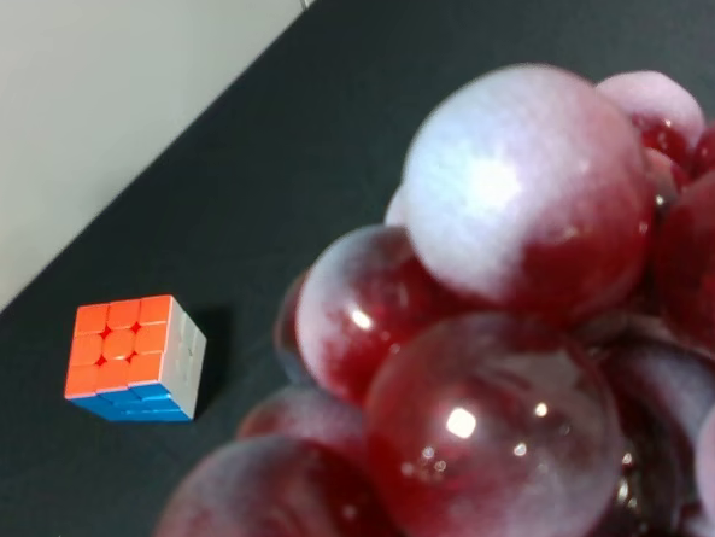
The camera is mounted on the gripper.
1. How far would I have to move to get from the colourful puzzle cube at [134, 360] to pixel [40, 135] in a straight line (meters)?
0.179 m
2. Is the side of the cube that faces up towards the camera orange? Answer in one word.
Yes
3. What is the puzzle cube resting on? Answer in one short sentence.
It is resting on a dark surface.
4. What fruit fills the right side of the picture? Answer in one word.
Grapes
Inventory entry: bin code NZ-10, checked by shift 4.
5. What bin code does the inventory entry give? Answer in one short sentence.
The bin code is NZ-10.
